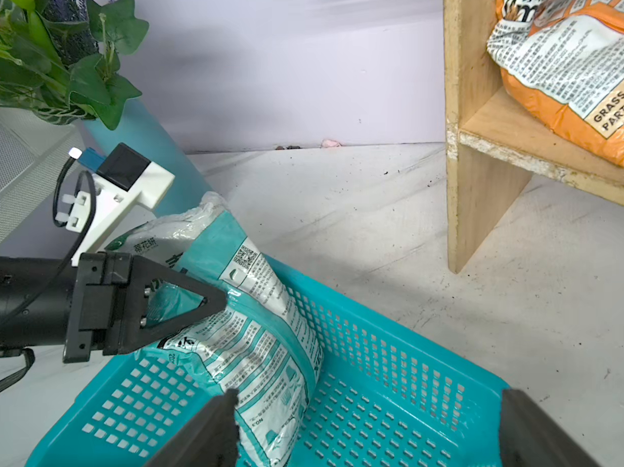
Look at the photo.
**Question:** Looking at the wrist camera feed, what's the up/down separation between the basket at (394, 456) and the gripper's pointing line?
Options: up: 25 centimetres | down: 25 centimetres
**Answer:** down: 25 centimetres

**Question:** Align with the shelf board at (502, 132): left or right?
Options: right | left
**Answer:** right

**Question:** Should the TCP slide left or right to align with the bag at (253, 348)?
Options: left | right
**Answer:** left

**Question:** Where's the basket at (394, 456) relative to the claw, left or right?
Options: left | right
**Answer:** right

**Question:** If I'm looking through this camera, how far away is the basket at (394, 456)?
Options: 14 centimetres | 33 centimetres | 9 centimetres | 21 centimetres
**Answer:** 33 centimetres

**Question:** What's the approach distance from the fingertips to the shelf board?
Options: 21 centimetres | 12 centimetres
**Answer:** 21 centimetres

